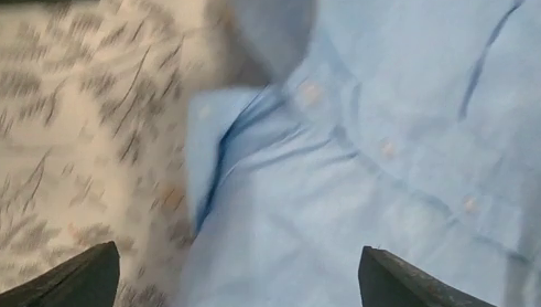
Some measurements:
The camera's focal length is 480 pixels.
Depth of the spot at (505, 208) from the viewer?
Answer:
33.6 cm
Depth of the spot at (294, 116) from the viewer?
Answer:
24.5 cm
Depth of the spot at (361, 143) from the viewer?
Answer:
27.1 cm
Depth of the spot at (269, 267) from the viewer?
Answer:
22.9 cm
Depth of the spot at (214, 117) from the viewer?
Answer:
22.2 cm
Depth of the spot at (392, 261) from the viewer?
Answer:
12.7 cm
